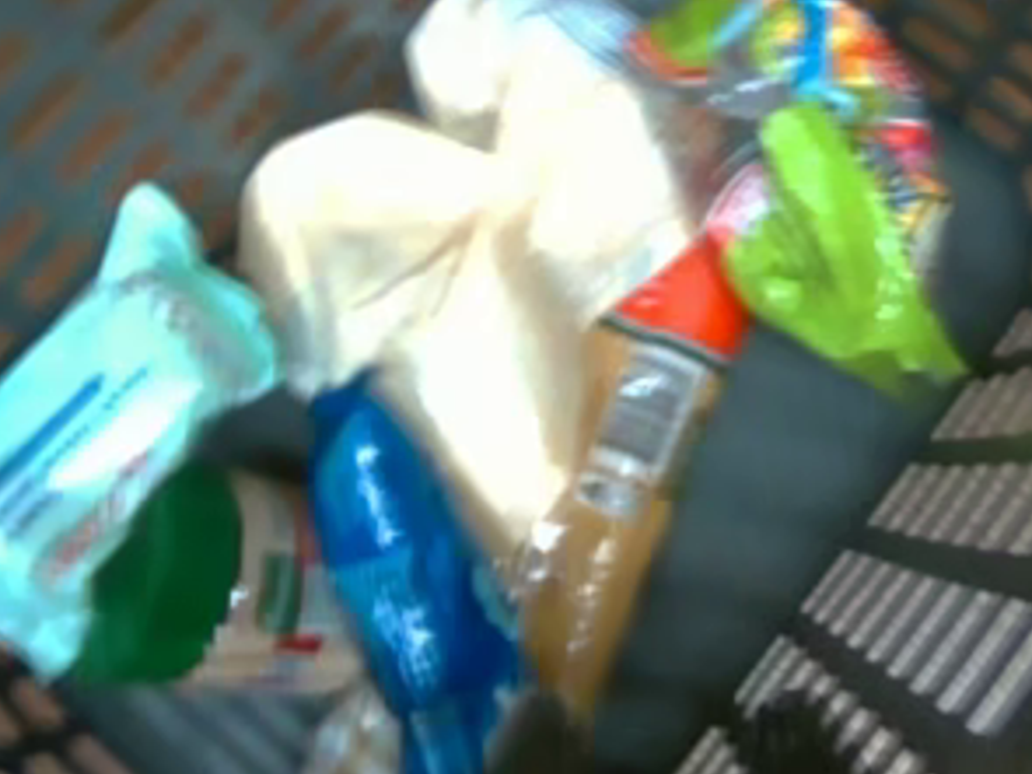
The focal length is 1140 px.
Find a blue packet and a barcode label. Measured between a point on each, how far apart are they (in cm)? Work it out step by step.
Blue packet: pixel (435, 632), depth ≈ 32.7 cm
Barcode label: pixel (655, 401), depth ≈ 38.5 cm
Difference across the image ≈ 9.0 cm
Depth difference = 38.5 − 32.7 = 5.8 cm
Total distance = √(difference across the image² + depth difference²) = √(9.0² + 5.8²) = 10.7 cm
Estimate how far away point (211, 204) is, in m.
0.377
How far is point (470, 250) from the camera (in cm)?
34.7
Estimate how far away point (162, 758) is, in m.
0.393
